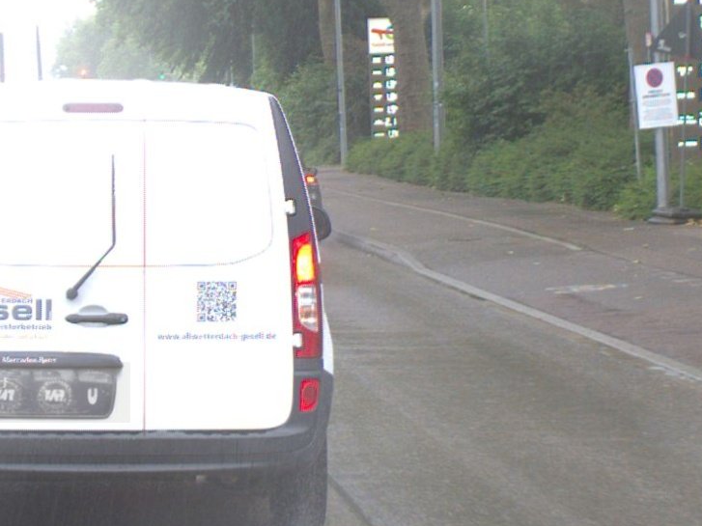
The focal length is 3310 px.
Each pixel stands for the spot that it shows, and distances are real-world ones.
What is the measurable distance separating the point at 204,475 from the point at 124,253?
0.85 metres

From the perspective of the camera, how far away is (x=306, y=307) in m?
12.0

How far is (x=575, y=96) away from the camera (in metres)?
64.0

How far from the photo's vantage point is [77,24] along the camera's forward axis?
11917 mm

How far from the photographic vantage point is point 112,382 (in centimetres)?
1194

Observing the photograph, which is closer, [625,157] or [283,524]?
[283,524]

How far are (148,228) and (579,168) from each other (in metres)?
43.0

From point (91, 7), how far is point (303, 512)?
2056 millimetres

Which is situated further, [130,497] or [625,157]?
[625,157]

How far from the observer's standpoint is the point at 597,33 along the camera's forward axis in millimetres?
64345

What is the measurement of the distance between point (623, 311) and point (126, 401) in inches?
686

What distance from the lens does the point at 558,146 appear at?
60451mm

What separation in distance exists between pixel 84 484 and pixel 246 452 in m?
0.60

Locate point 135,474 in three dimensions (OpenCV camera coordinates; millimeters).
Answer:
(-776, 756, 11918)

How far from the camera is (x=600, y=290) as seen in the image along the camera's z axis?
31.9 meters

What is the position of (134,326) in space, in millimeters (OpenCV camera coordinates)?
(-782, 229, 11949)

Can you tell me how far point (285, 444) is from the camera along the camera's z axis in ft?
39.5

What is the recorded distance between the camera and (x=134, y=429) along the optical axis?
11911 millimetres

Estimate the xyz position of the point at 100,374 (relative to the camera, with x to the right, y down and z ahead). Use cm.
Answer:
(-90, 40, 1192)

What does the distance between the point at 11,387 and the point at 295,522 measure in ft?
3.81

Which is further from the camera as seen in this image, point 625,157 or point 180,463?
point 625,157
